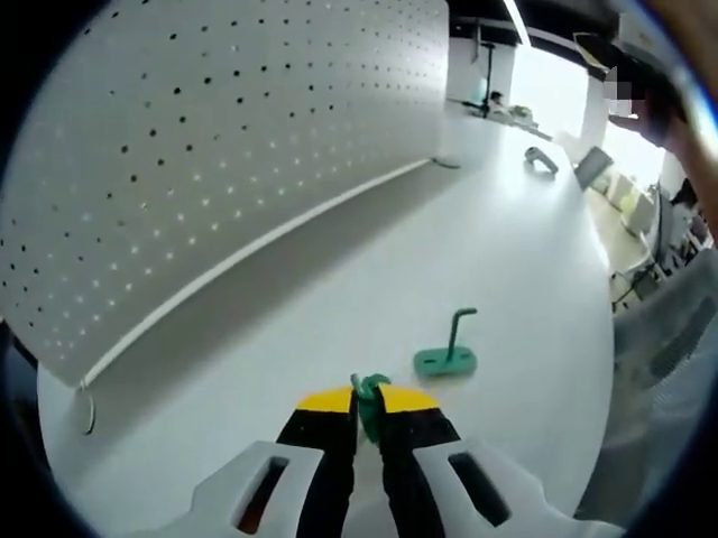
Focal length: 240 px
> Is the spot at [421, 275] nearer to the point the photo was taken from than the spot at [279, 383]? Return JSON.
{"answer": false}
> Tell me how far into the scene the spot at [567, 267] sits, measured from the camera. Answer in millimetres. Return JSON.
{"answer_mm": 216}
> In terms of distance from the camera, does the spot at [449, 261] exceed the spot at [199, 345]? Return JSON.
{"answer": true}
> Along the viewing direction, how far away is the spot at [490, 218]? Answer in millimetres. Return JSON.
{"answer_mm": 284}
> What depth does the camera see the spot at [246, 203] at? Answer in millimetres. Return JSON.
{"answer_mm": 201}
> How far would I have to move to get from the spot at [567, 267] to the spot at [246, 203] in a straight line? Answer in millimetres. Return JSON.
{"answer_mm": 372}
